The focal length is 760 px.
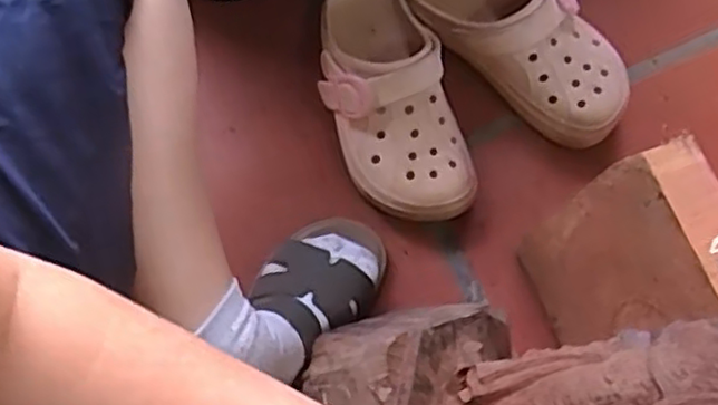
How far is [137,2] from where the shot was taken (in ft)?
1.49

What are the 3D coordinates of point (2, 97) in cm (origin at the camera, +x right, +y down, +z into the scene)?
(-19.4, -5.7, 41.2)

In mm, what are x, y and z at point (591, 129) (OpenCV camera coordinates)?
(211, -65, 698)

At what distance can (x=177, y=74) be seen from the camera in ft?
1.64

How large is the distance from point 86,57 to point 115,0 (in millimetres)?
39

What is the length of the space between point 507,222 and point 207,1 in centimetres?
35.2

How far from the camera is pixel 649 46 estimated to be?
781 millimetres

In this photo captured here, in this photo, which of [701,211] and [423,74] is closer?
[701,211]

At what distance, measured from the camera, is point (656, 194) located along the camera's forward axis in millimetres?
478

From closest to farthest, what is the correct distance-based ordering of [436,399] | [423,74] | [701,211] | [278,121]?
[701,211]
[436,399]
[423,74]
[278,121]

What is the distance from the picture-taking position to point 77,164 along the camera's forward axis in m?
0.44

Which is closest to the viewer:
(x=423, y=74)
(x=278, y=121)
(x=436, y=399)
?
(x=436, y=399)

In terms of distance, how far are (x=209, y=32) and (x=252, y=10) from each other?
5.0 cm

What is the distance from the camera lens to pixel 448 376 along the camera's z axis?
1.746ft

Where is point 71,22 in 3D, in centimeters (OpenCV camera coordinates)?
(-15.9, -9.9, 42.2)

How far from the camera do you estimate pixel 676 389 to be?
1.294 ft

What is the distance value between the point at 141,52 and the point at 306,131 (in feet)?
0.93

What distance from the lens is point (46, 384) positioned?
0.28 meters

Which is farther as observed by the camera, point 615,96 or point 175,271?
point 615,96

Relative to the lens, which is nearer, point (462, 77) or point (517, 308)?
point (517, 308)

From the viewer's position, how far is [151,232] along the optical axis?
0.48 m

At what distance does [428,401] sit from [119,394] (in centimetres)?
26.8

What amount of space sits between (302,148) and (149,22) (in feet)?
0.92
